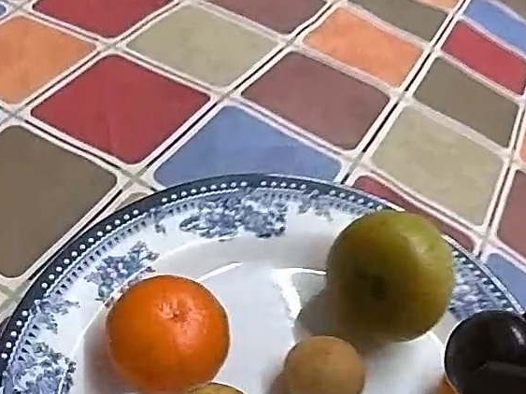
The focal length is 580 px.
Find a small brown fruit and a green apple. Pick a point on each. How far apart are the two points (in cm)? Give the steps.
Small brown fruit: at (323, 373), depth: about 18.5 cm
Green apple: at (391, 274), depth: about 18.9 cm
Difference across the image: about 4.1 cm
Depth difference = 18.9 - 18.5 = 0.4 cm
Distance = sqrt(difference across the image^2 + depth difference^2) = sqrt(4.1^2 + 0.4^2) = 4.1 cm
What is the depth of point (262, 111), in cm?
29.0
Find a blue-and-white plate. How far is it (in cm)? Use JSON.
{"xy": [27, 381], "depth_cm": 18.1}
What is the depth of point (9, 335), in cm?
18.7
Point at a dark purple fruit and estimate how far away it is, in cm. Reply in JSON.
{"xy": [490, 344], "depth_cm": 12.8}
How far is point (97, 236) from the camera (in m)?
0.215
